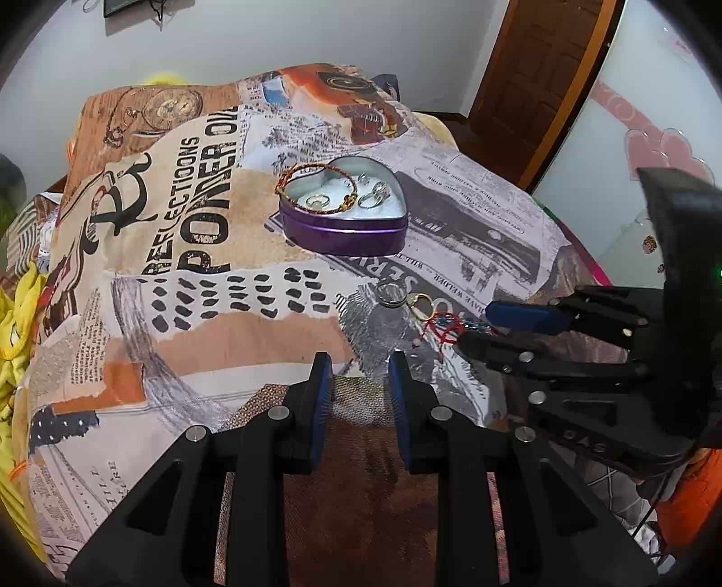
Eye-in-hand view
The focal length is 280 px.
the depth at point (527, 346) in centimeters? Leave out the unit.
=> 12.2
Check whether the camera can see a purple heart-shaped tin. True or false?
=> True.
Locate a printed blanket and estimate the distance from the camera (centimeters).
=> (203, 280), 16.8 cm
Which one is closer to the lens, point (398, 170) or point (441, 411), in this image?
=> point (441, 411)
